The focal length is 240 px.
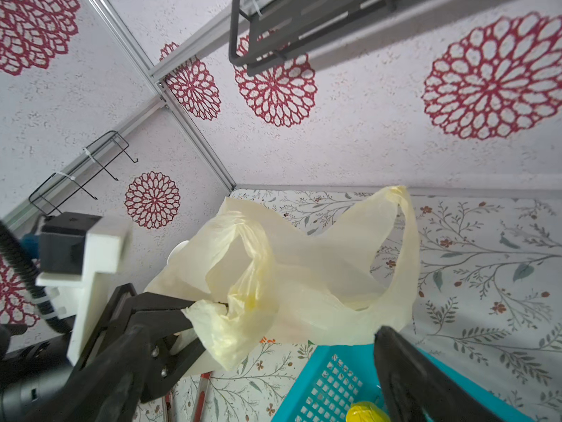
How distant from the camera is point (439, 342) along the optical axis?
1.110ft

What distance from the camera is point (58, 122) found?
527mm

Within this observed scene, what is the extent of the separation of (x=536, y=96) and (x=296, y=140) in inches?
16.10

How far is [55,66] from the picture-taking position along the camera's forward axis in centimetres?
51.3

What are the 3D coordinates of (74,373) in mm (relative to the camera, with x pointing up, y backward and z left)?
(-99, -146, 135)

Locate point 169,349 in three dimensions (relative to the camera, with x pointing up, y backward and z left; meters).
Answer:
(-0.108, -0.193, 0.094)

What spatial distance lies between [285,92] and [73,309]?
51.0 centimetres

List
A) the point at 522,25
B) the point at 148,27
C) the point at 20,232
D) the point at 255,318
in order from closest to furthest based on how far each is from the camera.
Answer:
the point at 255,318 → the point at 522,25 → the point at 20,232 → the point at 148,27

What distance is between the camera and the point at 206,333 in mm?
149

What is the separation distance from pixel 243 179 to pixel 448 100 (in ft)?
2.061

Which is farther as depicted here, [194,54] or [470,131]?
[194,54]

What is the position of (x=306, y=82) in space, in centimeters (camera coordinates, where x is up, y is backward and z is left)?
(25.0, -48.7, -5.0)

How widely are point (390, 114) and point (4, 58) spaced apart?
81.1cm

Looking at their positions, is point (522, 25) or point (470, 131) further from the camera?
point (470, 131)

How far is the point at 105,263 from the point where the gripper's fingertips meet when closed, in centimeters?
11.4

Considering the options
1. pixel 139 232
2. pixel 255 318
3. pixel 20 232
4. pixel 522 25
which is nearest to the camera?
pixel 255 318

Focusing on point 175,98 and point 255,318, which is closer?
point 255,318

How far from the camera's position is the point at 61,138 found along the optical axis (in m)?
0.534

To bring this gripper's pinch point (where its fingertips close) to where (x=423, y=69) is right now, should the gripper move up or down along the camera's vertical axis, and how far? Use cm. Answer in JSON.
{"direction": "up", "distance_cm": 25.8}

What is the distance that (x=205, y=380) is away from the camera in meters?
0.433

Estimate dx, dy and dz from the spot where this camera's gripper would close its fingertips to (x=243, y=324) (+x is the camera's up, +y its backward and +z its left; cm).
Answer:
(-1.5, -4.5, 1.4)

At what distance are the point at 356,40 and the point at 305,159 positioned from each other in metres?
0.291

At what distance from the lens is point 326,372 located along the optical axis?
0.293 metres

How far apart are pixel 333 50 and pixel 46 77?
650mm

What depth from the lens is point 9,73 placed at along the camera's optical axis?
0.459 meters

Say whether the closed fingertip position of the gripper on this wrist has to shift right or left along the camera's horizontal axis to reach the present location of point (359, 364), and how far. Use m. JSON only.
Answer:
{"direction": "right", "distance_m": 0.109}

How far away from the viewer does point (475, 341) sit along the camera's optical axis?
0.324 m
